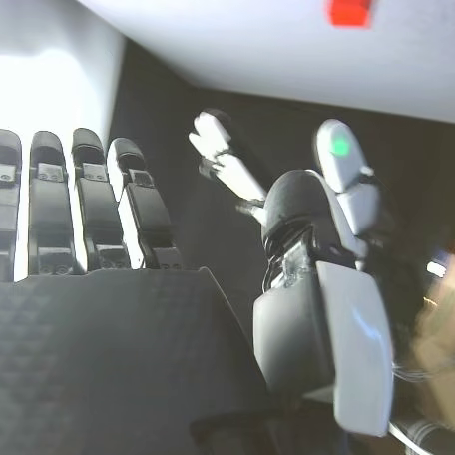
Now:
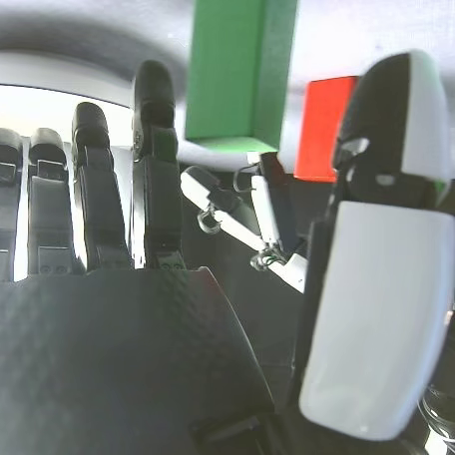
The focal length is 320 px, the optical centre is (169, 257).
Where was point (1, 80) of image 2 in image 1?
out of view
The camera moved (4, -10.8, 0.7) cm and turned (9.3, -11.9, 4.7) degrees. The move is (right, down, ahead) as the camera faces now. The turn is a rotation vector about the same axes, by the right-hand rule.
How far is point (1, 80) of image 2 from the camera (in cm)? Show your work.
Match in image 1: out of view, so can't triangulate
Estimated depth ≈ 14.4 cm
